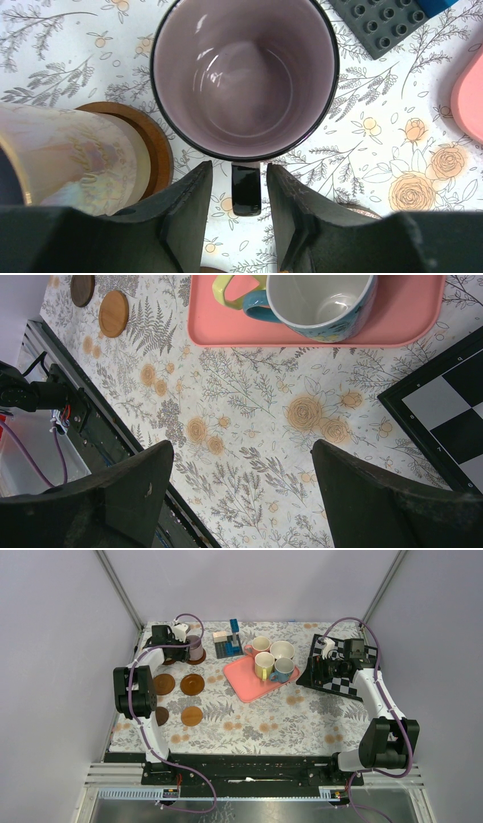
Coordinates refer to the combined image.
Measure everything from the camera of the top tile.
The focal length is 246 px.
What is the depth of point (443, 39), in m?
0.20
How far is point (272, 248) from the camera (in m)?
0.21
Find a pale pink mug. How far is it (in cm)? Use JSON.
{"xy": [74, 162], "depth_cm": 11.3}
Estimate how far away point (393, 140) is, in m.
0.21
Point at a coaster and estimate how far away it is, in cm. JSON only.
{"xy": [159, 145], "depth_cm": 20.2}
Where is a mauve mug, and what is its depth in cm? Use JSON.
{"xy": [245, 74], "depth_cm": 18.8}
